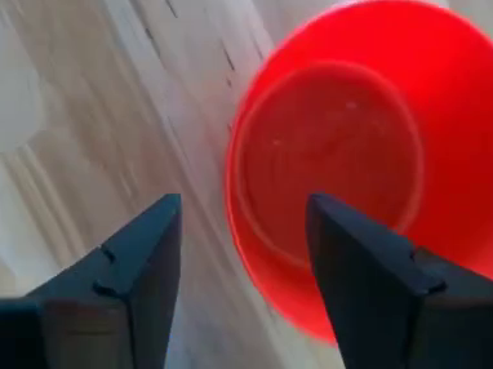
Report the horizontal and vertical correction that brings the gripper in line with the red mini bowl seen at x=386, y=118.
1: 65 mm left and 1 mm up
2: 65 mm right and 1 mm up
2: 65 mm right and 1 mm up
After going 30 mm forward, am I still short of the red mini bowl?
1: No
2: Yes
2: Yes
